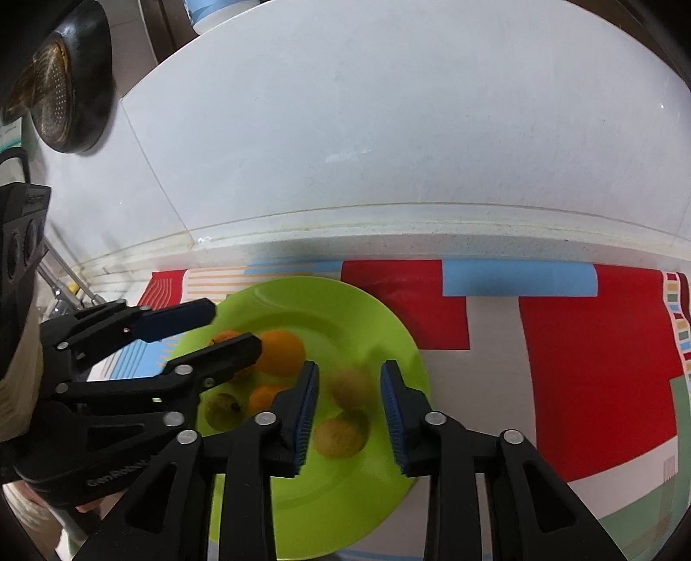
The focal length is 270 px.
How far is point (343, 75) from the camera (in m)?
0.127
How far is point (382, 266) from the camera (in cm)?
22.3
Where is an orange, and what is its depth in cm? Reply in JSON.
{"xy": [281, 359], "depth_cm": 17.3}
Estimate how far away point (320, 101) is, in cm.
14.5
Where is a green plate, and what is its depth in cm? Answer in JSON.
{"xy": [324, 509], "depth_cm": 11.4}
